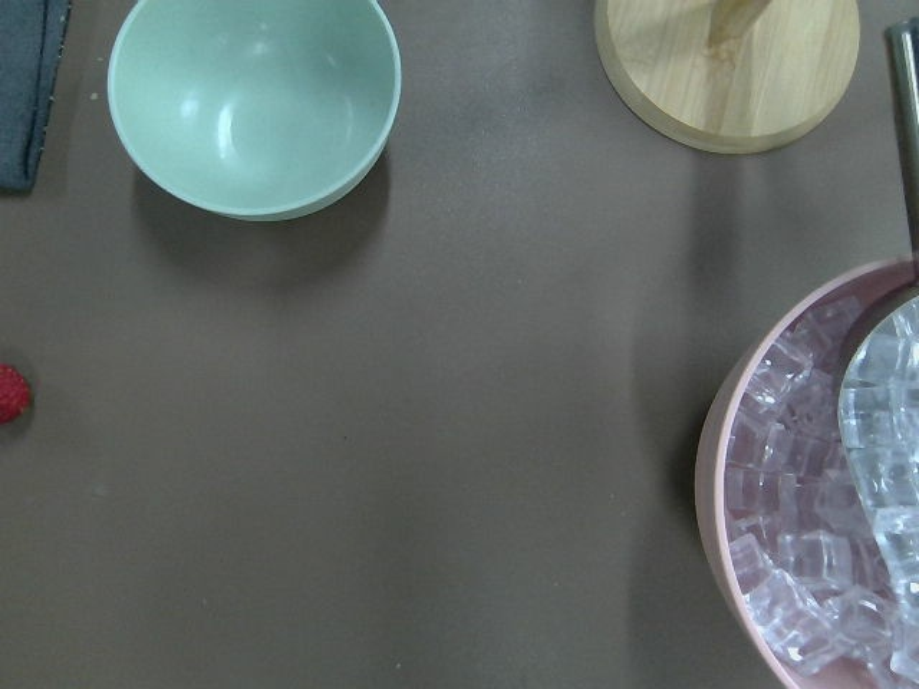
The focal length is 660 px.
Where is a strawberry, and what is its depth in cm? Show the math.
Pixel: (15, 386)
Opposite edges: (15, 371), (15, 418)
Apparent span = 418 − 371 = 47 px
Physical span ≈ 2.3 cm
Distance from the camera = focal length × physical span / apparent span = 660 × 2.3 / 47 = 32.3 cm
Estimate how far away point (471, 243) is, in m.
0.359
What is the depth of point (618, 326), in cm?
35.5
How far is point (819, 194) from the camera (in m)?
0.370
